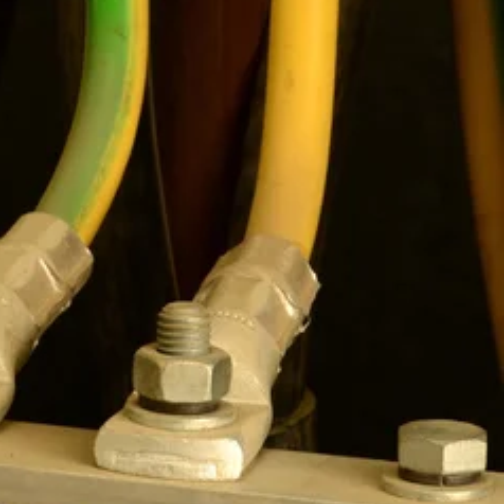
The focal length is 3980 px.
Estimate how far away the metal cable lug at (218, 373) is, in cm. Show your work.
Edges: (277, 236), (159, 478)
Physical span ≈ 6.2 cm
Span in the image = √((277 − 159)² + (478 − 236)²) = 269 px
Distance = focal length × physical span / span in the image = 3980 × 6.2 / 269 = 91.7 cm
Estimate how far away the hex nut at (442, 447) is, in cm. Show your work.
Edges: (397, 447), (487, 447)
Physical span ≈ 2.1 cm
Span in the image = 487 − 397 = 90 px
Distance = focal length × physical span / span in the image = 3980 × 2.1 / 90 = 92.9 cm
